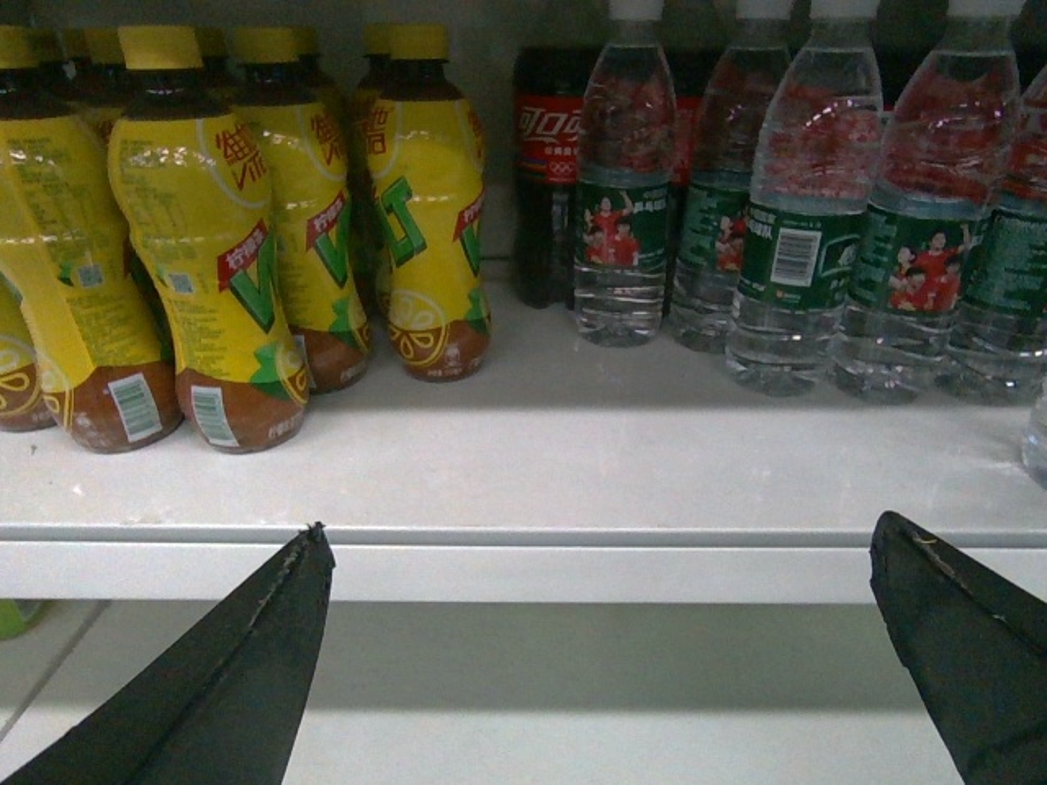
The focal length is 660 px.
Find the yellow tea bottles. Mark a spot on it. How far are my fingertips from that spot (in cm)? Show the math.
Where the fingertips would meet: pixel (594, 558), depth ≈ 10.0 cm
Yellow tea bottles: pixel (215, 264), depth ≈ 30.6 cm
Ahead = object depth − fingertip depth = 30.6 − 10.0 = 20.6 cm
Right of the fingertips ≈ -15.9 cm
Down from the fingertips ≈ -9.1 cm
Total distance = √(ahead² + right² + down²) = √(20.6² + (-15.9)² + (-9.1)²) = 27.6 cm
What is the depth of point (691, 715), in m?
0.504
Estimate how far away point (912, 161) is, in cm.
34.5
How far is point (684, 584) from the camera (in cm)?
31.5
